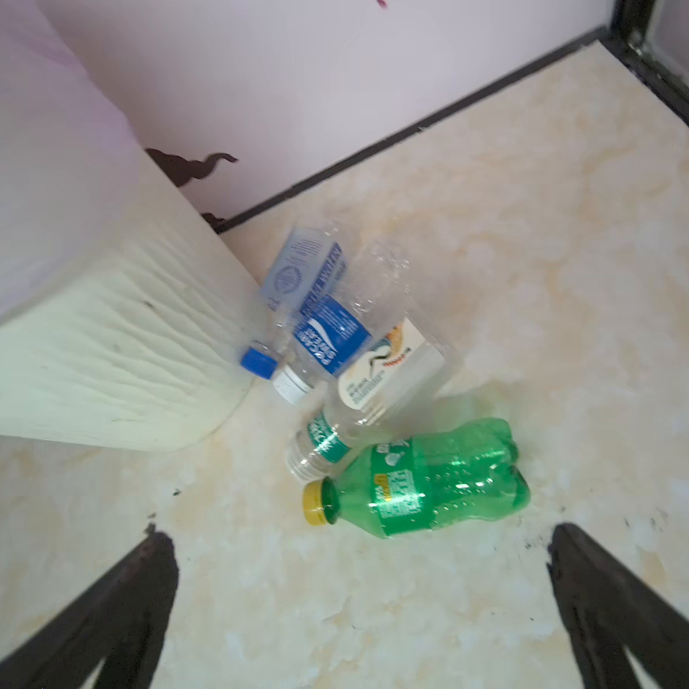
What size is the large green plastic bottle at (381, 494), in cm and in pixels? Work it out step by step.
Real size ~ 15.4 cm
Opposite edges: (305, 514), (515, 462)
Size in the image = sqrt((515 - 305)**2 + (514 - 462)**2) = 216 px
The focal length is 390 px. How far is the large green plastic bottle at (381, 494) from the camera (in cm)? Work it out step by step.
Depth = focal length * real size / size in the image = 390 * 15.4 / 216 = 27.8 cm
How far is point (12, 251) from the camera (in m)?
0.175
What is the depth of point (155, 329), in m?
0.281
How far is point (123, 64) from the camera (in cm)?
38.9
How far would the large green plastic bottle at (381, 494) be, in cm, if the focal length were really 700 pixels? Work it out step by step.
Depth = focal length * real size / size in the image = 700 * 15.4 / 216 = 49.9 cm
